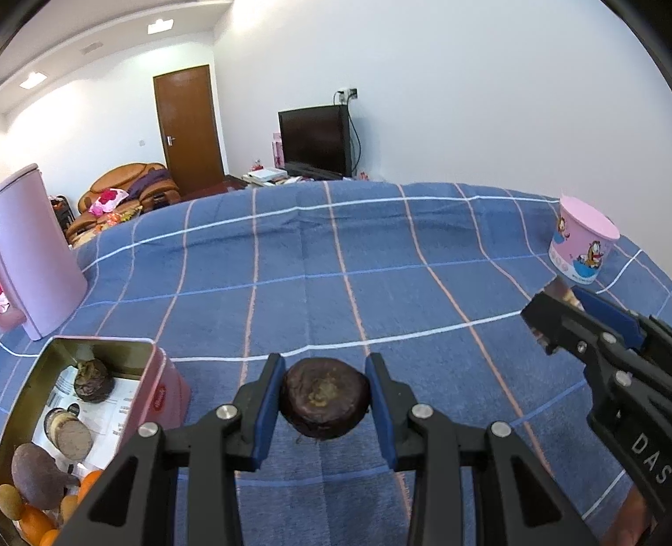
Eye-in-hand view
Need the farther of the spot at pixel column 516, row 132 and the round dark brown fruit seen at column 324, row 403 from the camera.
the spot at pixel column 516, row 132
Between the round dark brown fruit seen at column 324, row 403 and the open pink tin seen at column 159, row 387, what's the distance?
0.102 m
depth check: the open pink tin seen at column 159, row 387 vs the blue checked cloth seen at column 332, row 278, which is farther
the blue checked cloth
Can you tell how far the spot at pixel column 335, row 132 is from the camera?
1.406 m
For this image, determine the depth of the spot at pixel column 448, row 106.
0.948 m
Distance from camera to the spot at pixel column 287, row 175 minus distance to the spot at pixel column 404, row 314: what is it?
1.715 m
Identify the one closer to the camera: the spot at pixel column 375, row 301 or the spot at pixel column 106, row 196.
the spot at pixel column 375, row 301
